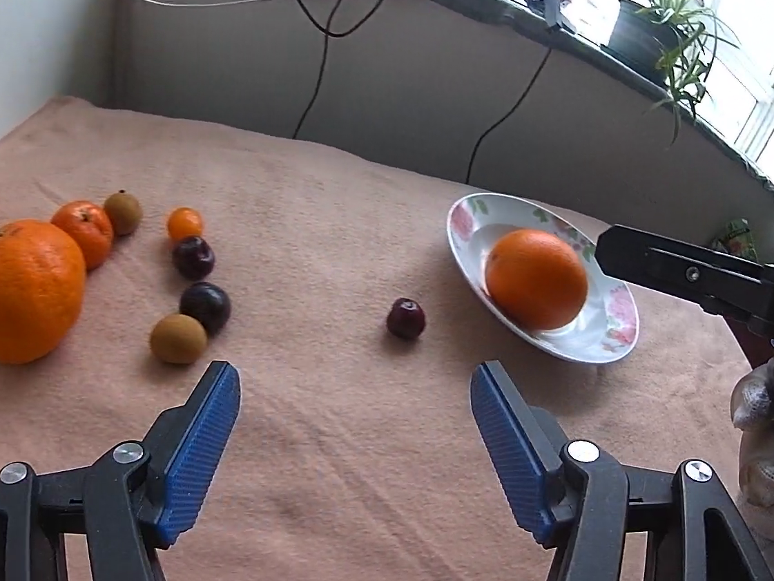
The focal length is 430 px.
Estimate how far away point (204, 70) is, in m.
0.465
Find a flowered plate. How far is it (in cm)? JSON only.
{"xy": [603, 335], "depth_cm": 27.9}
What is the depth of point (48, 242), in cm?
15.9
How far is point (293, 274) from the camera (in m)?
0.263
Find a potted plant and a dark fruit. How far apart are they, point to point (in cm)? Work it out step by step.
Potted plant: at (668, 39), depth ≈ 45.0 cm
Dark fruit: at (204, 300), depth ≈ 20.9 cm
Difference across the image ≈ 65.8 cm
Depth difference = 45.0 − 20.9 = 24.1 cm
Straight-line distance = √(difference across the image² + depth difference²) = √(65.8² + 24.1²) = 70.1 cm
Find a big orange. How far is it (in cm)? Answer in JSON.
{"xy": [534, 275], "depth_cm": 24.6}
